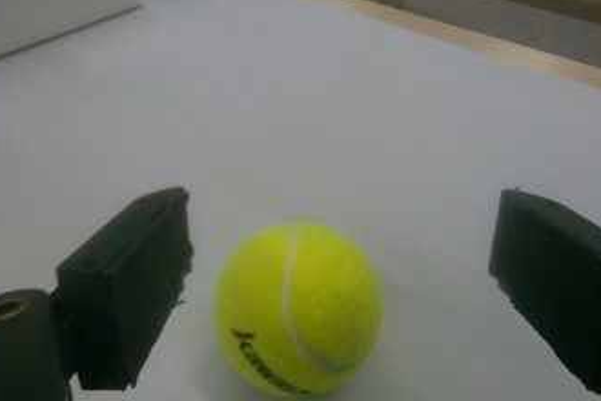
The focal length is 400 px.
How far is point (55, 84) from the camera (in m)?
0.337
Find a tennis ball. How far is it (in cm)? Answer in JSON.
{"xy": [297, 294], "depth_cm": 13.6}
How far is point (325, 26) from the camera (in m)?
0.434
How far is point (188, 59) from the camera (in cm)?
37.4
